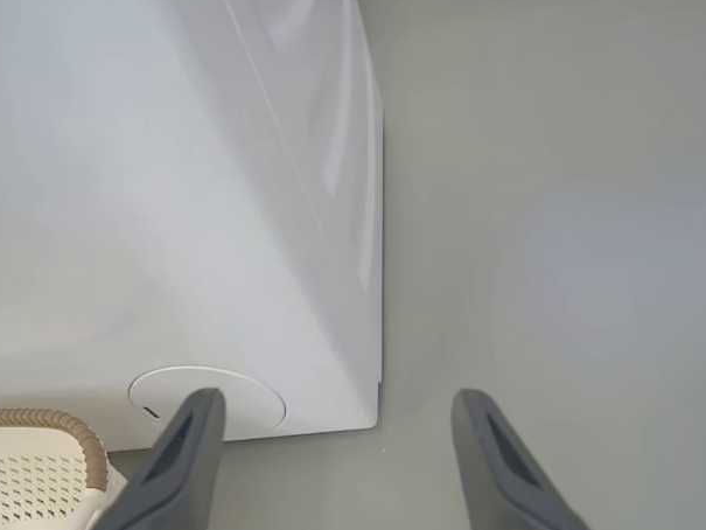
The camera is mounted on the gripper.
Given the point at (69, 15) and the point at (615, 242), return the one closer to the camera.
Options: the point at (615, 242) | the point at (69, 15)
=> the point at (69, 15)
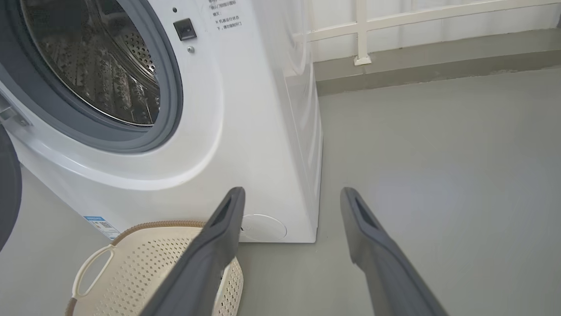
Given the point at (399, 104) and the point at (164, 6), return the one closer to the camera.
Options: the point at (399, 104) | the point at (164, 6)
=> the point at (164, 6)
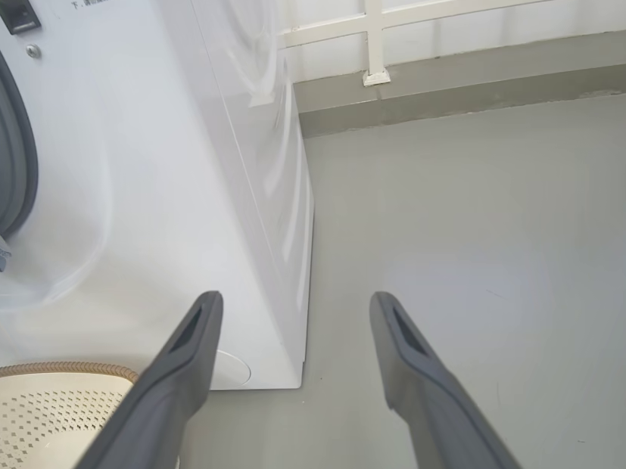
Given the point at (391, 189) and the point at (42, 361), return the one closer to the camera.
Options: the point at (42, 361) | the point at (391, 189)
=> the point at (42, 361)
